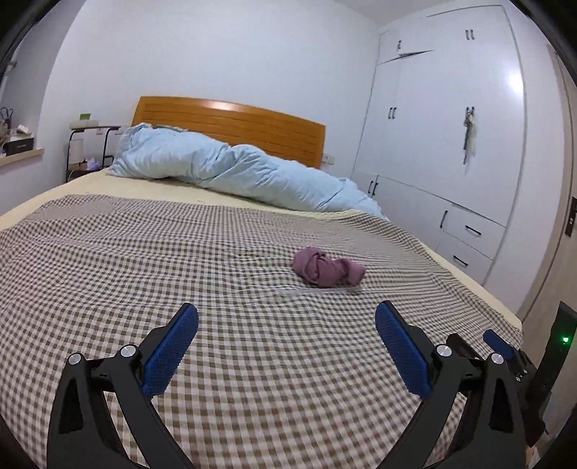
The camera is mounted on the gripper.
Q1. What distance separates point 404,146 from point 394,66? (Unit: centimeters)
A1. They're about 96.2 cm apart.

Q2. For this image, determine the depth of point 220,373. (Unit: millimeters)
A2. I'd say 185 mm.

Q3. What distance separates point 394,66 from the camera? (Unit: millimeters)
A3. 1482 mm, roughly.

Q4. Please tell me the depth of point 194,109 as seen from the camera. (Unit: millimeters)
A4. About 1502 mm.

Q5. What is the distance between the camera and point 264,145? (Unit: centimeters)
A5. About 179.2 cm.

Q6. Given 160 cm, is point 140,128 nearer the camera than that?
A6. Yes

